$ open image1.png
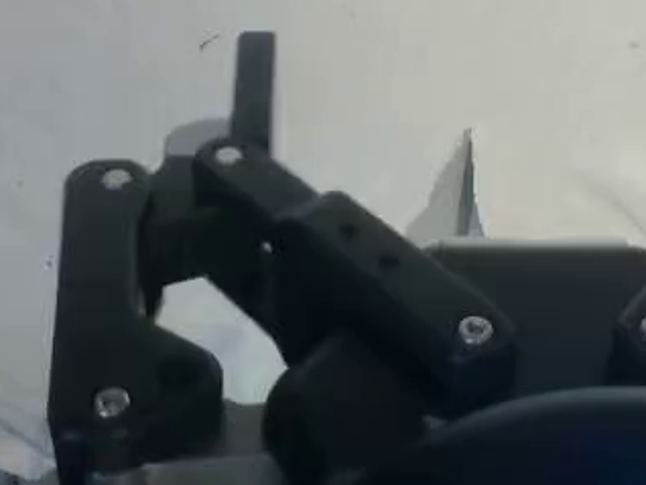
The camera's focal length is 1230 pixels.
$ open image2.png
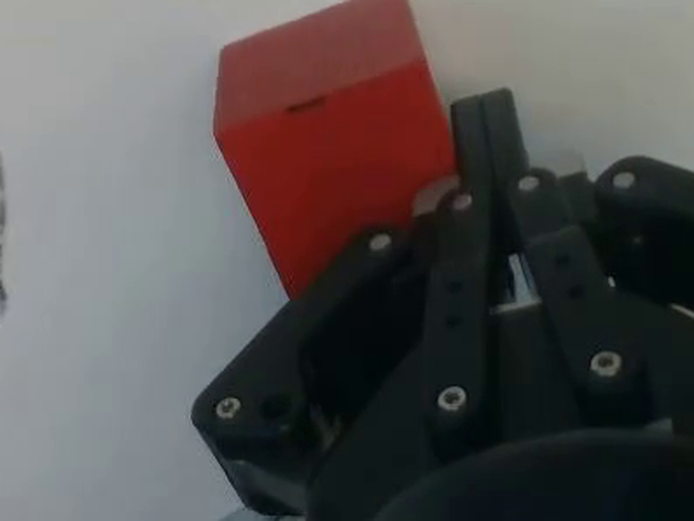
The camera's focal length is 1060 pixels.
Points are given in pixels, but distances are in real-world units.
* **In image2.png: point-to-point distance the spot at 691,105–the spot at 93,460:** 213 mm
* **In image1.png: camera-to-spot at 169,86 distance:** 672 mm
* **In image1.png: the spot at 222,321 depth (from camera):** 811 mm
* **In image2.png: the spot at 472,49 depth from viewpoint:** 275 mm
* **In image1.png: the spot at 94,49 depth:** 654 mm
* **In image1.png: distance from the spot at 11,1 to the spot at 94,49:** 49 mm
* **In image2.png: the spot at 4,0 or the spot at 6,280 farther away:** the spot at 6,280
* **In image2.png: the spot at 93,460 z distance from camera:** 346 mm
